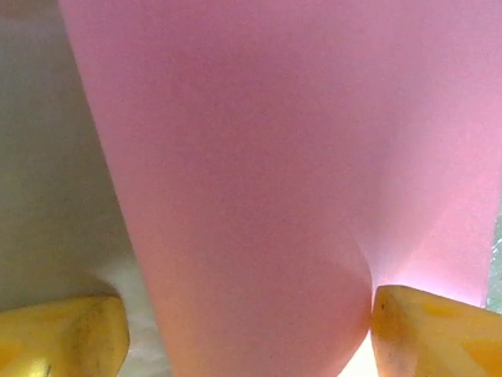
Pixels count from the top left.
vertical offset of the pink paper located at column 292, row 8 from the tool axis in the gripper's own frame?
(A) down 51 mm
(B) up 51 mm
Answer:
B
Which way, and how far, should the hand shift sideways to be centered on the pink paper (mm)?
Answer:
Right 8 mm
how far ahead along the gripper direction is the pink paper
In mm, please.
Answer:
9 mm
